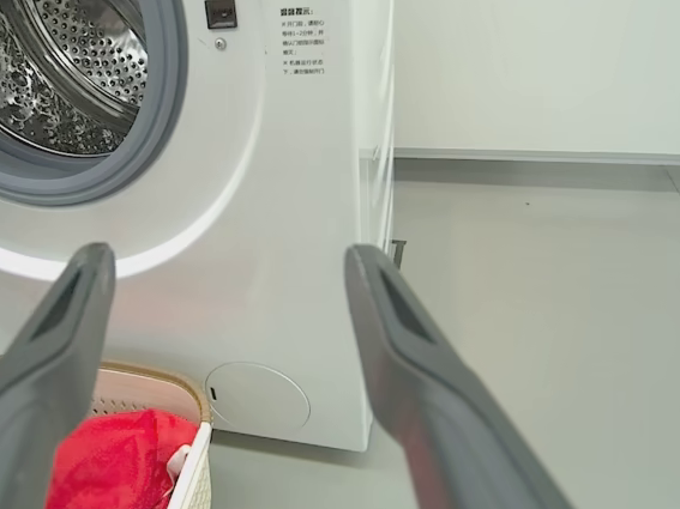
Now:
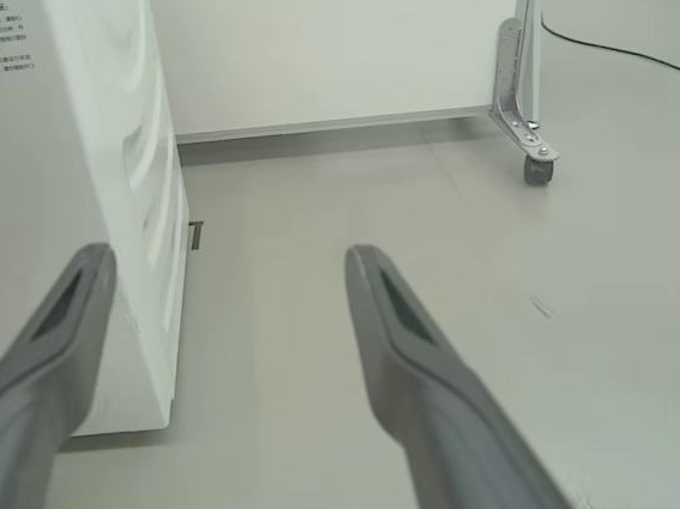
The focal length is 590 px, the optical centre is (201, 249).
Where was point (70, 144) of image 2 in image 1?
[340, 151]
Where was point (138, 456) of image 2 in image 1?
[336, 474]
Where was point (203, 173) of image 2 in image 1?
[409, 190]
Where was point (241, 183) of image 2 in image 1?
[450, 207]
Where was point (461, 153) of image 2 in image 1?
out of view
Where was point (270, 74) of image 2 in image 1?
[504, 96]
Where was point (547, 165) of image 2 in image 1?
out of view
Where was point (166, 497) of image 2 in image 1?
out of view
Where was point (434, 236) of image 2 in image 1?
out of view
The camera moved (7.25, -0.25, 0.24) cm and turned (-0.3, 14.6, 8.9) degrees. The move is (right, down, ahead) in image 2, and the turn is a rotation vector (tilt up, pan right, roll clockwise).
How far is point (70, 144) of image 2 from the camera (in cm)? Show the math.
Same point in image 1: (340, 151)
Lens distortion: small
Corrected for the turn = (340, 151) rotated by (0.3, -14.6, -8.9) degrees = (171, 142)
Parallax in x = 171 - 70 = 101 px
Pixels from centre = 171 - 201 = -30 px
Depth = (focal length * move right - pixels from centre * move ahead) / parallax = (590 * 7.25 - (-30) * 0.24) / 101 = (4277.5 - (-7.2)) / 101 = 4284.7 / 101 = 42.4 cm
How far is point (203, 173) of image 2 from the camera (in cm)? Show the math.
Same point in image 1: (409, 190)
Lens distortion: small
Corrected for the turn = (409, 190) rotated by (0.3, -14.6, -8.9) degrees = (240, 171)
Parallax in x = 240 - 203 = 37 px
Pixels from centre = 240 - 201 = 39 px
Depth = (focal length * move right - pixels from centre * move ahead) / parallax = (590 * 7.25 - 39 * 0.24) / 37 = (4277.5 - 9.36) / 37 = 4268.14 / 37 = 115.4 cm
